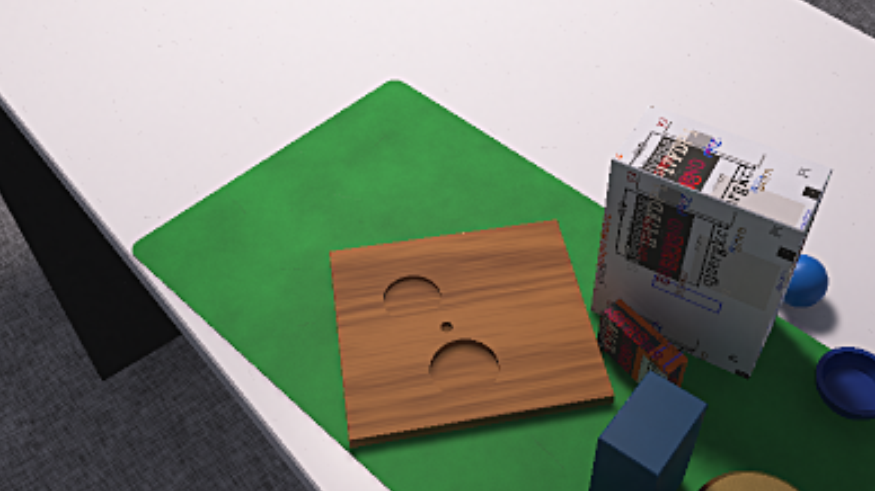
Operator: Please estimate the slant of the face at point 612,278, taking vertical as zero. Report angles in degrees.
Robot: 0
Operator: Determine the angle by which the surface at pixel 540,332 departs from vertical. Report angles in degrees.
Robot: 90
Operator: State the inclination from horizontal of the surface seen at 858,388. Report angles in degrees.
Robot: 0
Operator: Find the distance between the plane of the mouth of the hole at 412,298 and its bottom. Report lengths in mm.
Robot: 4
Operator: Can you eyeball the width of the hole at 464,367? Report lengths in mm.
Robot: 48
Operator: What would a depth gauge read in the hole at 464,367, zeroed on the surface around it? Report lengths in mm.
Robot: 7
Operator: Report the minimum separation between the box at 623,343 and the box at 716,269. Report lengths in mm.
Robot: 8
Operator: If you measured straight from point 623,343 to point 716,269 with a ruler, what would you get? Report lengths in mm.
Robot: 88
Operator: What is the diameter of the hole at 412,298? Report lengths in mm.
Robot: 43
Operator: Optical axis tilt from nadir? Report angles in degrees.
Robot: 41
